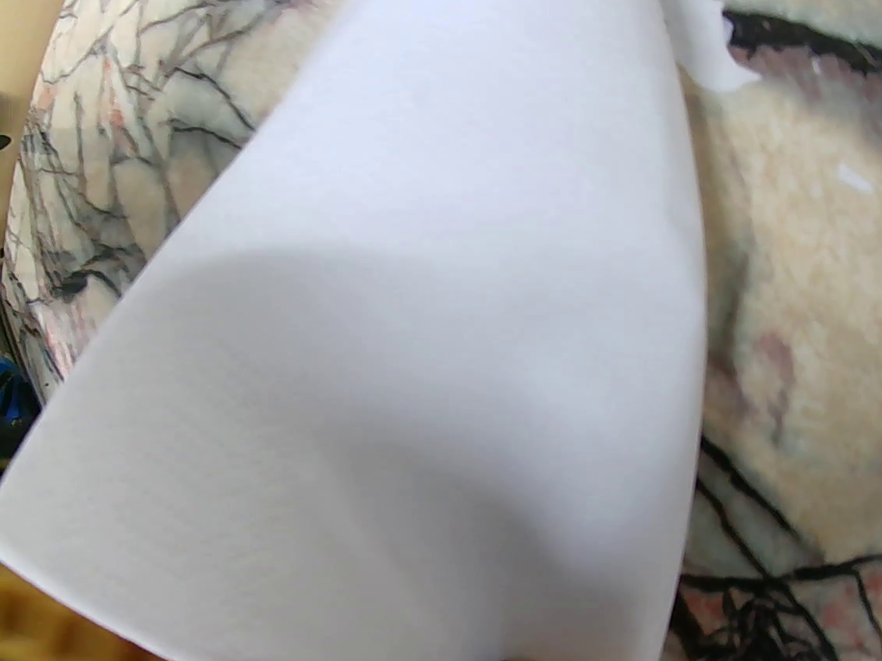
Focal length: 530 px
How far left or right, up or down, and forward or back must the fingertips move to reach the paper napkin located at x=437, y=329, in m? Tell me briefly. That's 0.004 m to the left, 0.059 m up and 0.007 m forward.
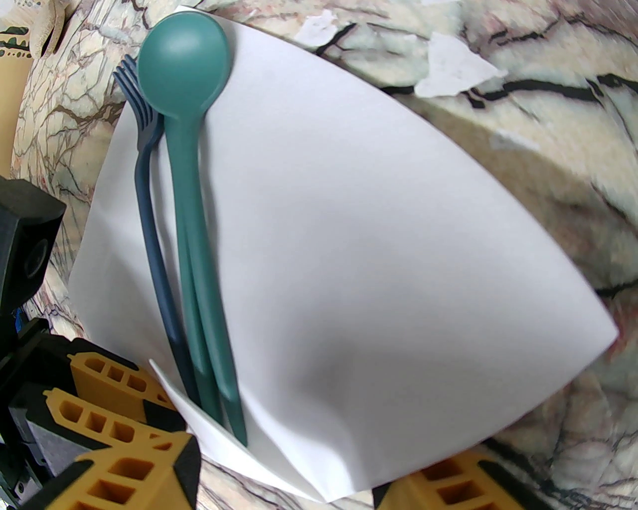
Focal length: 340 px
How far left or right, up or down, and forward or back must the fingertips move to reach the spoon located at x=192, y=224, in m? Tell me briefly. That's 0.034 m to the left, 0.044 m up and 0.045 m forward.
